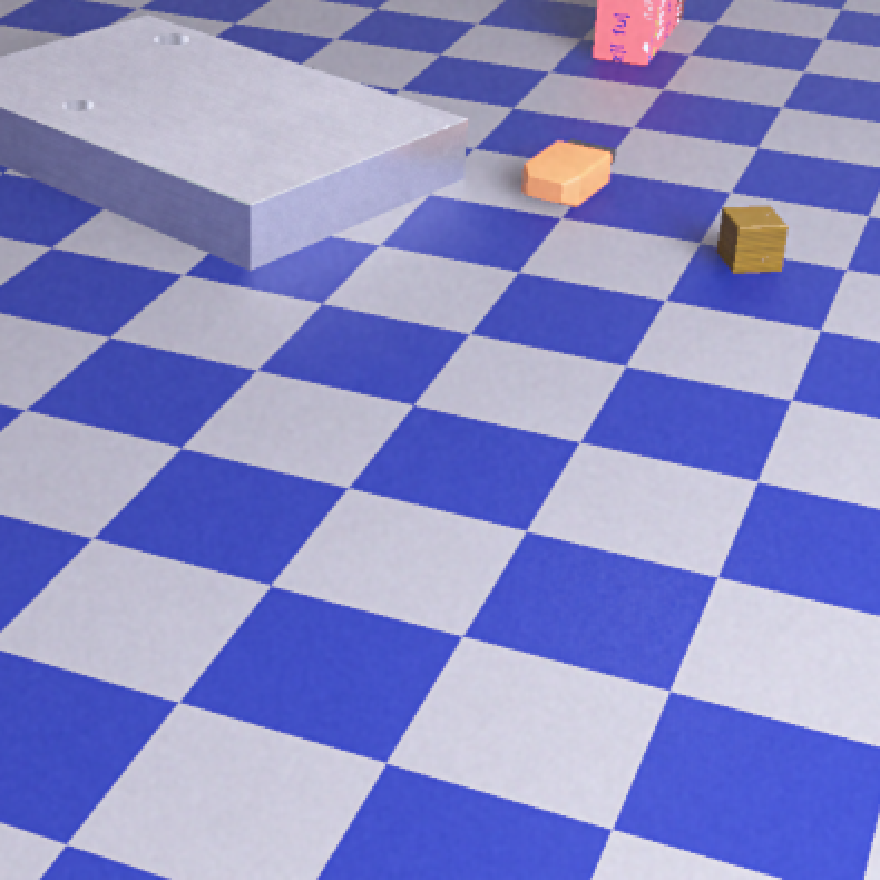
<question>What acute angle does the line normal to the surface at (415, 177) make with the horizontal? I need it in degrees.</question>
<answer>0</answer>
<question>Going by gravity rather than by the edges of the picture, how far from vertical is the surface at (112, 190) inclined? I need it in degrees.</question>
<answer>0</answer>
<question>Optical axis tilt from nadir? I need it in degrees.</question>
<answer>60</answer>
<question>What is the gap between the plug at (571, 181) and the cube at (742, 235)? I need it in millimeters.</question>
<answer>64</answer>
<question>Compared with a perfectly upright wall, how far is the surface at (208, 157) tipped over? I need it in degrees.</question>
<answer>90</answer>
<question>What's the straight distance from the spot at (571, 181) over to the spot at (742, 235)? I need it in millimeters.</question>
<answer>83</answer>
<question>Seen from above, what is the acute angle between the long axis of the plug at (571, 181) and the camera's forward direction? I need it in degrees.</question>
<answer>27</answer>
